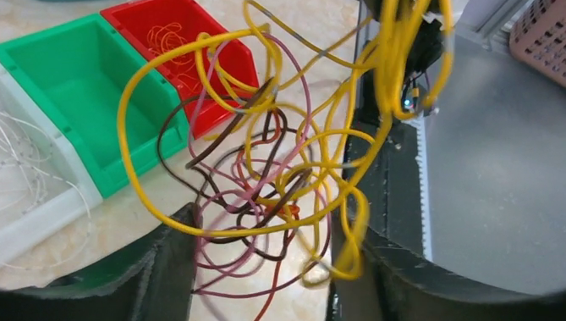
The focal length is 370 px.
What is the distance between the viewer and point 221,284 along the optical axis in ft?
1.24

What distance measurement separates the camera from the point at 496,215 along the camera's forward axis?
56.1cm

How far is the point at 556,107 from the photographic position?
79.2 centimetres

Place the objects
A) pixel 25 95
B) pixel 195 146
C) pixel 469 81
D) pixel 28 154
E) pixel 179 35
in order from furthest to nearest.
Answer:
pixel 469 81
pixel 179 35
pixel 195 146
pixel 28 154
pixel 25 95

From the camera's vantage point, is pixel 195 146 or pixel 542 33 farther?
pixel 542 33

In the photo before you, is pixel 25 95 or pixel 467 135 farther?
pixel 467 135

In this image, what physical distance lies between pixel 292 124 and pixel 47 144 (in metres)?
0.31

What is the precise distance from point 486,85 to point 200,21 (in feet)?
1.91

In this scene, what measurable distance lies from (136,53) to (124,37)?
26mm

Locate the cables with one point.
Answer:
(271, 175)

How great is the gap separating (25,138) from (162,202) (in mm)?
161

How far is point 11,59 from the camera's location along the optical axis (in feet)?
1.13

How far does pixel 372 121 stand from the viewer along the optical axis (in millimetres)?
575

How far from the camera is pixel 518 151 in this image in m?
0.67

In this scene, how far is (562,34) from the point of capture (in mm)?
757

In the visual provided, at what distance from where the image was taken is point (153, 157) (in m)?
0.39

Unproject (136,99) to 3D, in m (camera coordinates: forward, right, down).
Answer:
(0.439, -0.180, -0.074)

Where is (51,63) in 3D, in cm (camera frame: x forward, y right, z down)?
(40.0, -26.3, -11.1)
